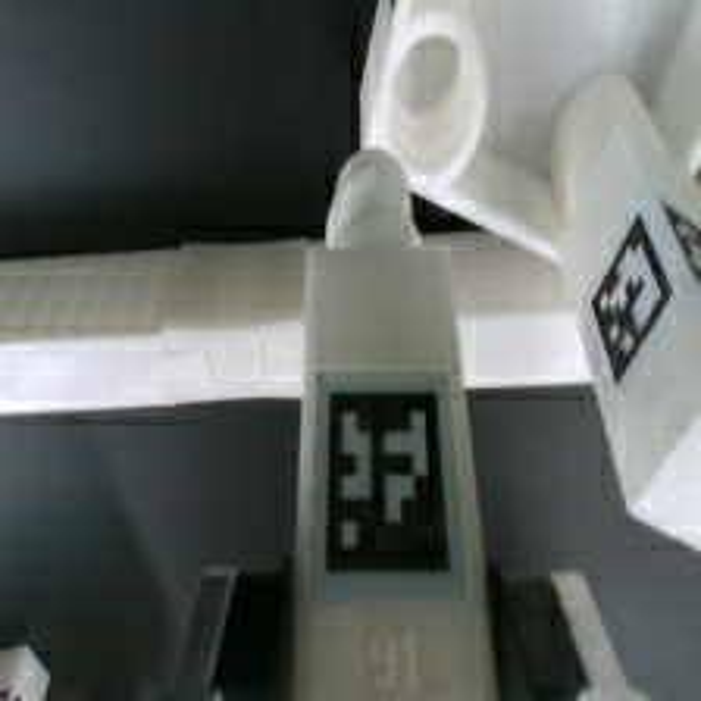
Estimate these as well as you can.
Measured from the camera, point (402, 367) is 0.083 m away.
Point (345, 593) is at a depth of 0.068 m.
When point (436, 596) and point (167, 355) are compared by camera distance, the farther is point (167, 355).
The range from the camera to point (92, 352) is 0.182 m.
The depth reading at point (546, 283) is 0.184 m.
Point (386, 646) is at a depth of 0.065 m.
